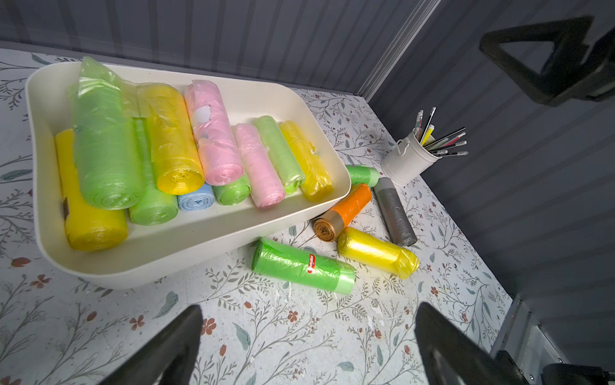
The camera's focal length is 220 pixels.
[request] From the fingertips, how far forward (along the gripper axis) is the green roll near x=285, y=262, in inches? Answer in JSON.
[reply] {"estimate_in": 6}
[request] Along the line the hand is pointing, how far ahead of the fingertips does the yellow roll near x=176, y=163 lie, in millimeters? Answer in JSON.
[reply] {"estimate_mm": 158}
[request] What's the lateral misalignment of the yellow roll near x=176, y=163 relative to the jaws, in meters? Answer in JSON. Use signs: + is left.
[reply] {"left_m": 0.14}
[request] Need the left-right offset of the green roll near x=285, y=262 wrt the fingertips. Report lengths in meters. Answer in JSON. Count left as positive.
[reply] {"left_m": 0.03}
